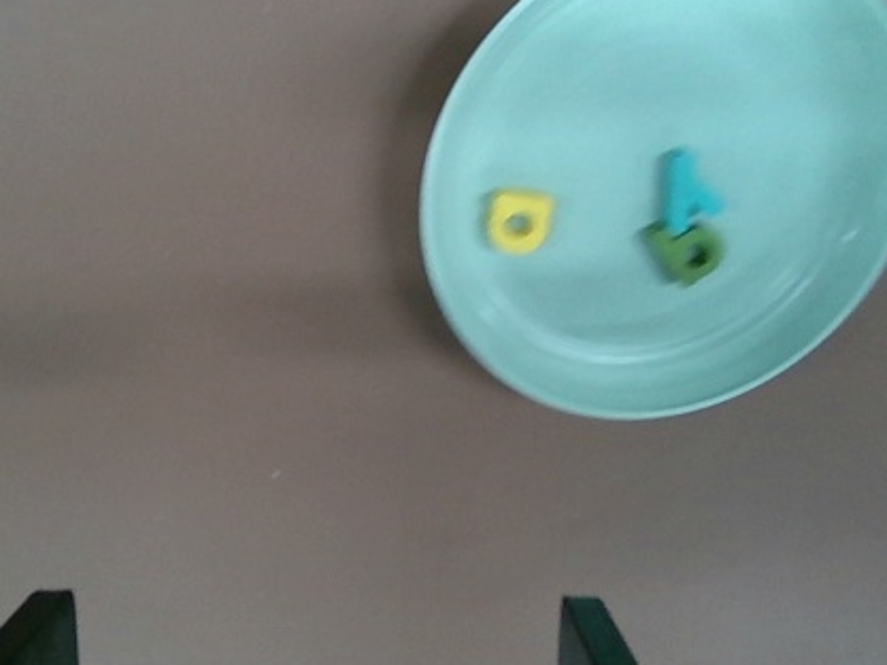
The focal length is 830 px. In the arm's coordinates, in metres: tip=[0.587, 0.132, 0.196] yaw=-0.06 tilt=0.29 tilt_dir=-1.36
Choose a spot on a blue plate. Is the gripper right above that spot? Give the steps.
Blue plate: pixel (737, 45)
Going straight down, the gripper lands at: (310, 275)
Offset right in the picture ~ 0.166 m
Offset up in the picture ~ 0.091 m
Picture right, in the arm's axes = (cos(yaw), sin(yaw)) = (cos(-0.06), sin(-0.06)) = (0.998, -0.060)
Picture up, in the arm's axes = (-sin(yaw), cos(yaw)) = (0.060, 0.998)
Move = offset right * picture right + offset up * picture up = 0.166 * (0.998, -0.060) + 0.091 * (0.060, 0.998) = (0.171, 0.081) m
Goal = tip + move = (0.587, 0.132) + (0.171, 0.081) = (0.758, 0.213) m
Length of the move = sqrt(0.171**2 + 0.081**2) = 0.189 m
Lined up (within 0.02 m)? 0.189 >= 0.02, so no
